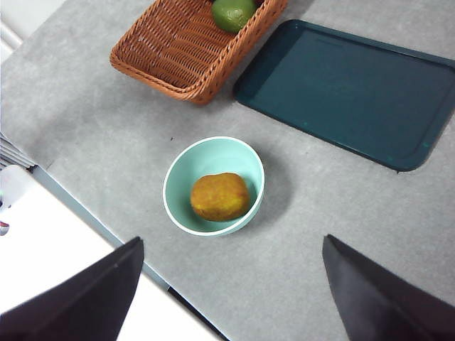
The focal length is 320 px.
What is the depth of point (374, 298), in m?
0.085
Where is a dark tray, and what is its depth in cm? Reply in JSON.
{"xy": [348, 88], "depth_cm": 42.0}
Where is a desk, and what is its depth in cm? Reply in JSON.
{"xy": [107, 136], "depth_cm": 50.9}
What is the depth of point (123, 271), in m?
0.103
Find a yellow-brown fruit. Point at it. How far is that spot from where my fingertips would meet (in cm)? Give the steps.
Where the fingertips would meet: pixel (235, 246), depth ≈ 12.3 cm
Yellow-brown fruit: pixel (219, 197), depth ≈ 35.9 cm
Ahead = object depth - fingertip depth = 35.9 - 12.3 = 23.6 cm
Right of the fingertips ≈ -1.6 cm
Down from the fingertips ≈ 0.1 cm
Distance = √(ahead² + right² + down²) = √(23.6² + (-1.6)² + 0.1²) = 23.7 cm
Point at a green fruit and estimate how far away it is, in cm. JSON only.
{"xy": [234, 11], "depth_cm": 46.5}
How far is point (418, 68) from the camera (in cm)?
40.3
